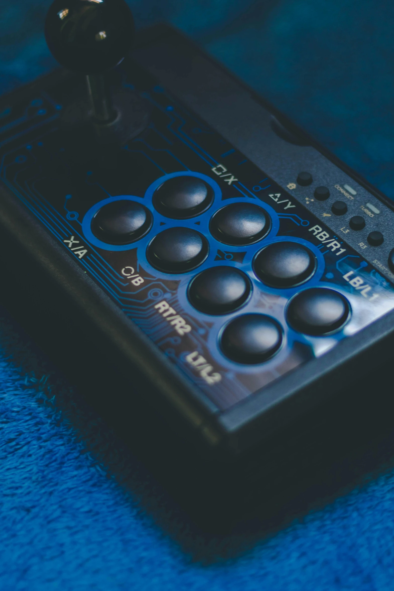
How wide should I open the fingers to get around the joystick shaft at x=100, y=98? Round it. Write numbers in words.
one centimetre
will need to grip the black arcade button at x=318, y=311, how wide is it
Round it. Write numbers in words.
two centimetres
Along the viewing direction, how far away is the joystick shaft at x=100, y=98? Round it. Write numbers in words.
forty-seven centimetres
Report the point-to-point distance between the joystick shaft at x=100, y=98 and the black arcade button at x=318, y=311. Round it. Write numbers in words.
fourteen centimetres
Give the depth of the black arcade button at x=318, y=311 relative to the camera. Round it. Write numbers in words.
forty-one centimetres
